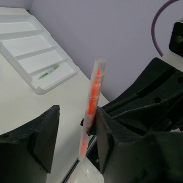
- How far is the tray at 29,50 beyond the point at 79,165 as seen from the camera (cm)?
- around 15.1cm
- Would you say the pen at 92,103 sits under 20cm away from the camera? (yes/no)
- yes
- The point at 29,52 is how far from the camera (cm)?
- around 60.3cm
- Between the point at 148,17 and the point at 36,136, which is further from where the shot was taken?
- the point at 148,17
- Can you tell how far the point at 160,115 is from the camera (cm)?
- around 17.5cm
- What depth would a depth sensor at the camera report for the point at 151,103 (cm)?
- around 16.2cm
